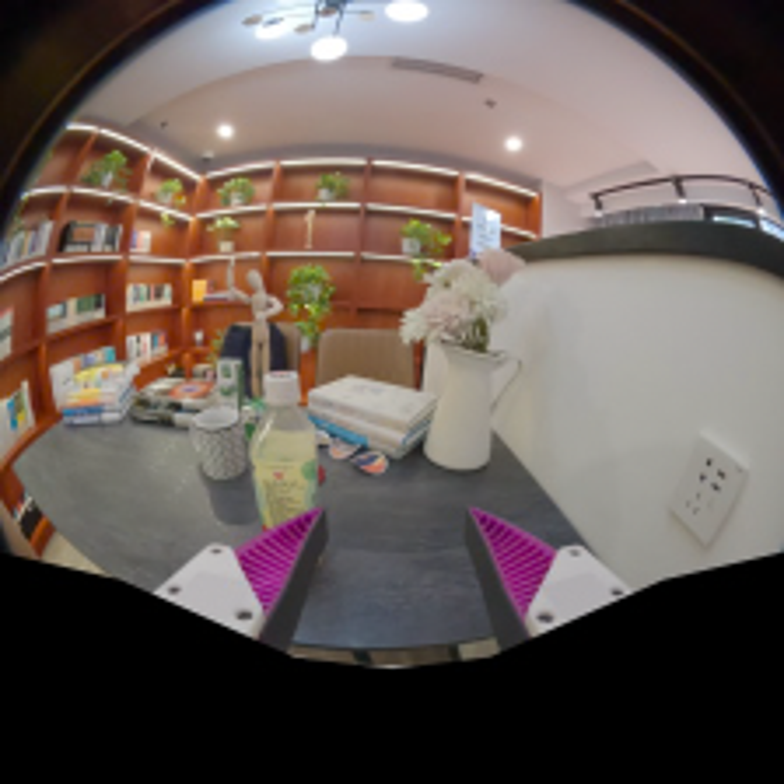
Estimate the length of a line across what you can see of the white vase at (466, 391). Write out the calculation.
Physical size ≈ 19.9 cm
Edge pixels: (454, 465), (474, 351)
Size in pixels = √((474 − 454)² + (465 − 351)²) = 116 px
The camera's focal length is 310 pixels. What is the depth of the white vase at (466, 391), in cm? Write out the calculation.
Distance from the camera = focal length × physical size / size in pixels = 310 × 19.9 / 116 = 53.2 cm
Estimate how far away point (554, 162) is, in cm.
177.1
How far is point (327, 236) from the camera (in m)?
2.360
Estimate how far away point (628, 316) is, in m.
0.292
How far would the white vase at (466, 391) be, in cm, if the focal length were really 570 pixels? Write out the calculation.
Distance from the camera = focal length × physical size / size in pixels = 570 × 19.9 / 116 = 97.8 cm
